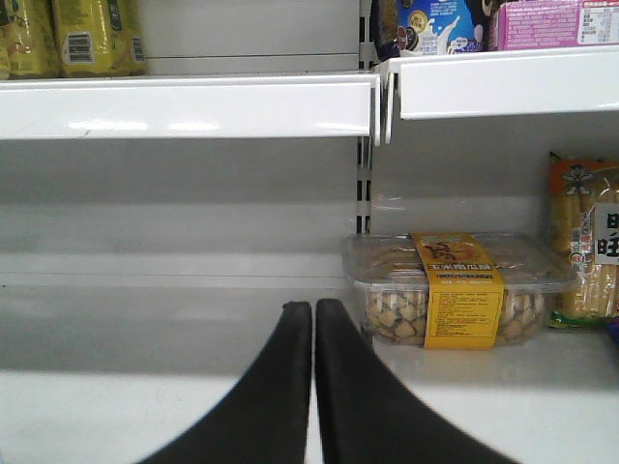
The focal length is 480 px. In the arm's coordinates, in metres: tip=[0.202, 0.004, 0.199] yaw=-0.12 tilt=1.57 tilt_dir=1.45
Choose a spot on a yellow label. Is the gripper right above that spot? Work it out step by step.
Yellow label: pixel (455, 290)
Going straight down, the gripper lands: below the picture
Error right in the picture ≈ 0.151 m
Error up in the picture ≈ 0.314 m
Picture right, in the arm's axes = (cos(yaw), sin(yaw)) = (cos(-0.12), sin(-0.12)) = (0.993, -0.120)
Picture up, in the arm's axes = (-sin(yaw), cos(yaw)) = (0.120, 0.993)
Move = error right × picture right + error up × picture up = 0.151 × (0.993, -0.120) + 0.314 × (0.120, 0.993) = (0.188, 0.294) m
New position = tip + move = (0.202, 0.004) + (0.188, 0.294) = (0.390, 0.298) m
Distance to move = √(0.188² + 0.294²) = 0.349 m
Lined up (within 0.02 m)? 0.349 ≥ 0.02, so no
